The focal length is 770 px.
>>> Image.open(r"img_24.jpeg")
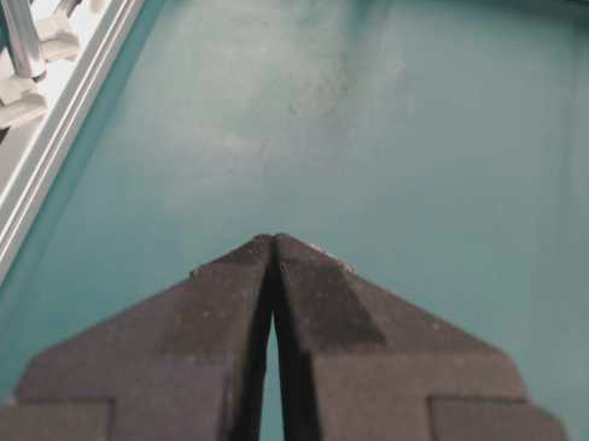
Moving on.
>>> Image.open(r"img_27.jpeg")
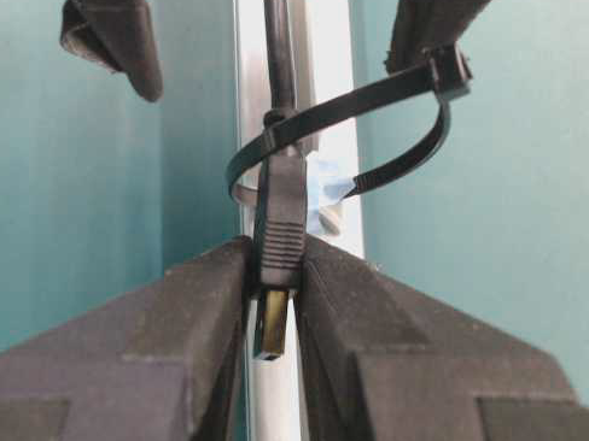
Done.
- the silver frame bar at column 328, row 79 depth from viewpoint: 21 cm
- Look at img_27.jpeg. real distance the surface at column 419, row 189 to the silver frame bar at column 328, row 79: 4 cm
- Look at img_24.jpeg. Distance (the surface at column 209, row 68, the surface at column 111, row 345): 24 cm
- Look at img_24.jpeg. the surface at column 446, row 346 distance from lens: 9 cm
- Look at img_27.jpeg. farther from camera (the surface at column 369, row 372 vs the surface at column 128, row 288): The surface at column 128, row 288
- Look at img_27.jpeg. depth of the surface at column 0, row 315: 20 cm
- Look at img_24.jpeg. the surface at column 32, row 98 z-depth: 26 cm
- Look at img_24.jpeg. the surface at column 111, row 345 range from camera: 9 cm
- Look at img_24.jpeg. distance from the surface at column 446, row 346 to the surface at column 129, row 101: 24 cm
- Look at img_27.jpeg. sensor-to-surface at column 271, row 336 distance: 14 cm
